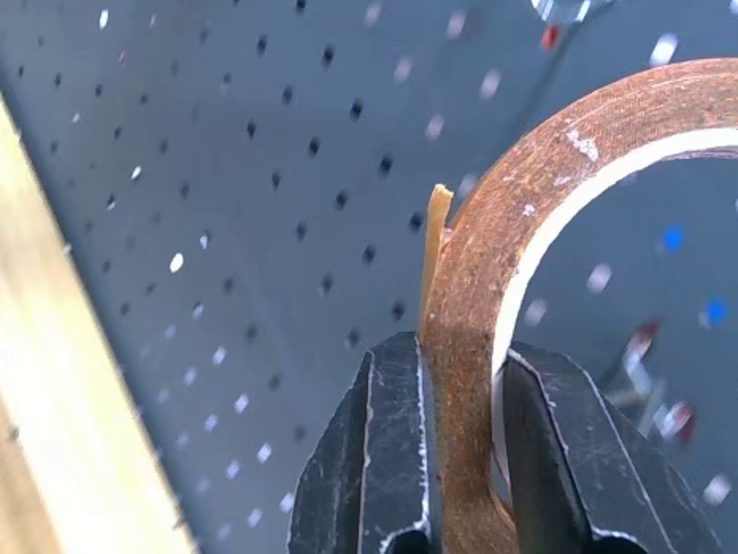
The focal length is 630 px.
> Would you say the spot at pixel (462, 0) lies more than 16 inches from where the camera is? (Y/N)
N
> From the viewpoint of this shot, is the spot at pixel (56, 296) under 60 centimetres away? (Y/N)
Y
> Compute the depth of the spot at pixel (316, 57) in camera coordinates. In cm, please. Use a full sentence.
Seen from the camera, the spot at pixel (316, 57) lies at a depth of 23.4 centimetres.
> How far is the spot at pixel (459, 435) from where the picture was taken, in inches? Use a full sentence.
The spot at pixel (459, 435) sits 3.7 inches from the camera.
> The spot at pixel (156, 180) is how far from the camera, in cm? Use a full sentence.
The range from the camera to the spot at pixel (156, 180) is 30.1 centimetres.
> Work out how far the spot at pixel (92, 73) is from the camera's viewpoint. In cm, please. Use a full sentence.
The camera is separated from the spot at pixel (92, 73) by 31.6 centimetres.
